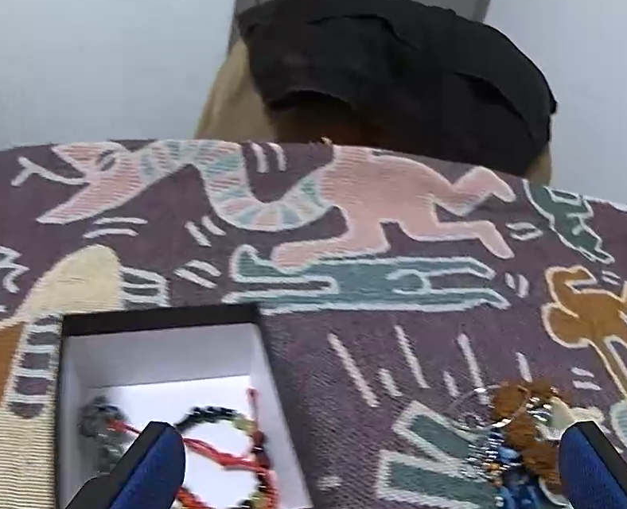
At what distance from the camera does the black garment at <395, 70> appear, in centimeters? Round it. The black garment at <395, 70> sits about 64 cm away.
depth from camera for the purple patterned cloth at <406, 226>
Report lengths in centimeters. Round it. Its depth is about 44 cm.
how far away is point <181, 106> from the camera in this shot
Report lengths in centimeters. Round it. The depth is 163 cm.
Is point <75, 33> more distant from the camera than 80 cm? yes
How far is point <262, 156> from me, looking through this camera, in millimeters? Around 445 mm.
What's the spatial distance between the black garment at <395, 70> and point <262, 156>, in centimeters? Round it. About 30 cm.
